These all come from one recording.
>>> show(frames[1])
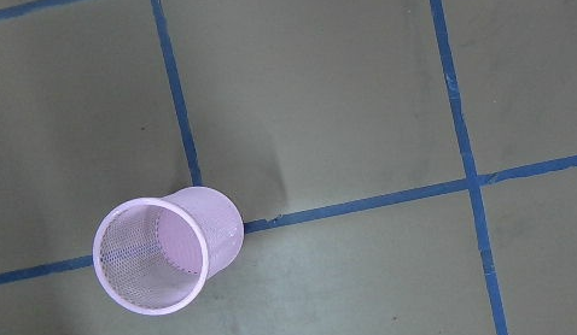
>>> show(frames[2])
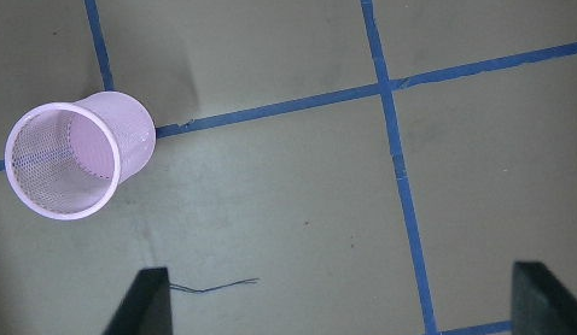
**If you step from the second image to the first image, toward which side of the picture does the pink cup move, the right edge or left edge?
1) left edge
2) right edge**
2

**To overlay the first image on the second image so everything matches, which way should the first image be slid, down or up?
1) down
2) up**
2

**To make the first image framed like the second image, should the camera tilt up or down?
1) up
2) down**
2

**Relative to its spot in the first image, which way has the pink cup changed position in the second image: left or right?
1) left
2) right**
1

